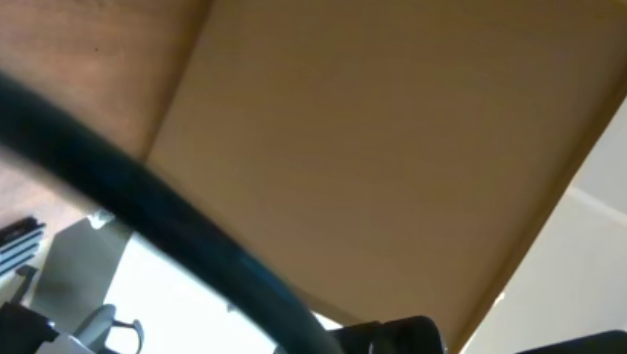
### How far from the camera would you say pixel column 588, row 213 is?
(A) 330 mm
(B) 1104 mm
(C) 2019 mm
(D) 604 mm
C

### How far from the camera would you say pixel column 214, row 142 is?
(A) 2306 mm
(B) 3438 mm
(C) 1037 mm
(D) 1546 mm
C

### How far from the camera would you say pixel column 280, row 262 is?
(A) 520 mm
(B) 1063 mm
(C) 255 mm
B

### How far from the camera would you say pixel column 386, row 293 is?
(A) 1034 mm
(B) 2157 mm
A

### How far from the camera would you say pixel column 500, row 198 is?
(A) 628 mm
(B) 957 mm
B

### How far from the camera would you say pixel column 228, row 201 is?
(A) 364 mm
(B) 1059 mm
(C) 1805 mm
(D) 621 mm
B

